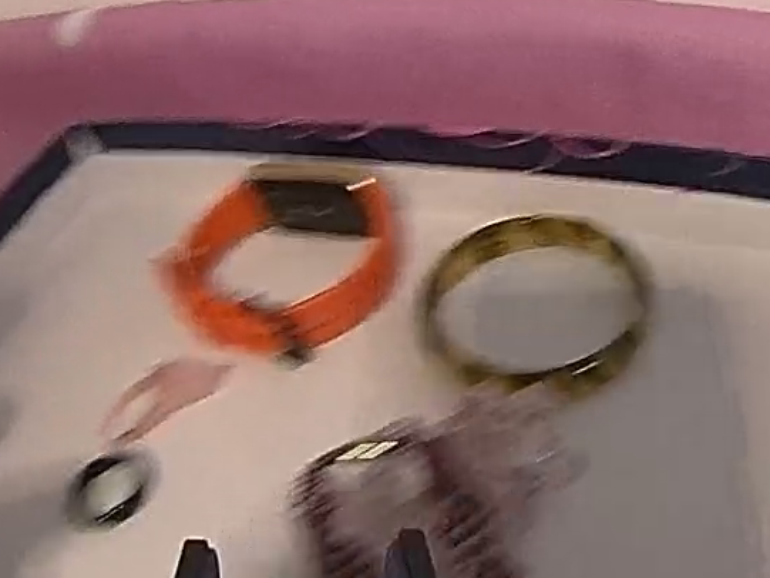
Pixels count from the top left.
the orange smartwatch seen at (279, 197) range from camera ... 10.5 inches
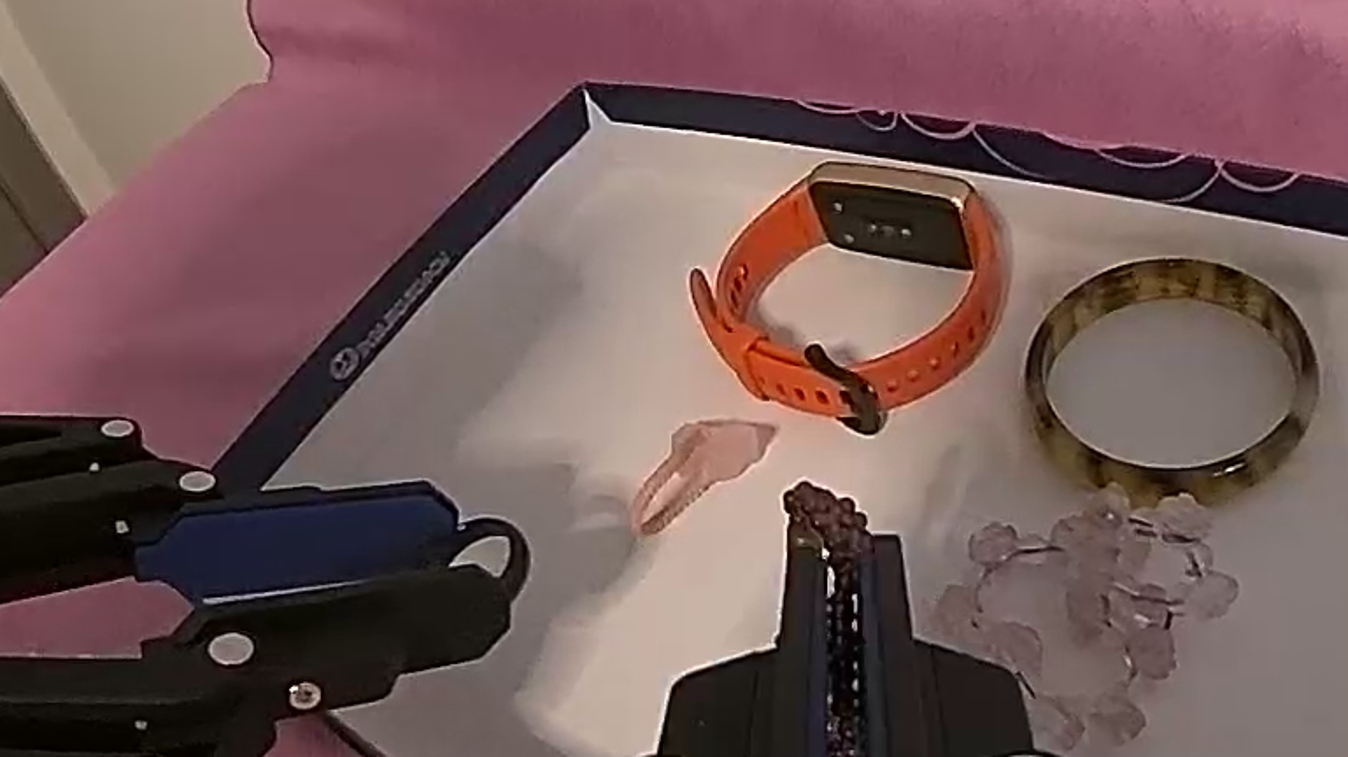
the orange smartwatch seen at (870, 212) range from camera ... 10.1 inches
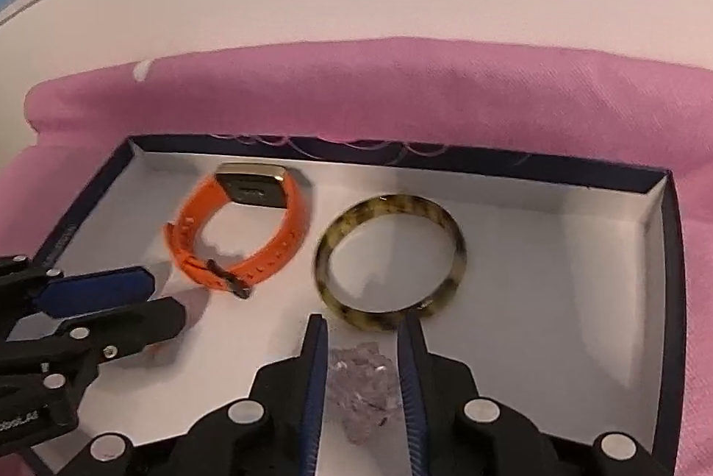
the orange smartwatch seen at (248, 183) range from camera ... 8.3 inches
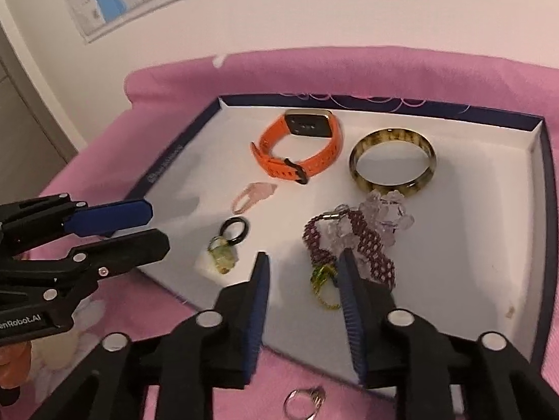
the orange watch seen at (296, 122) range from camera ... 10.0 inches
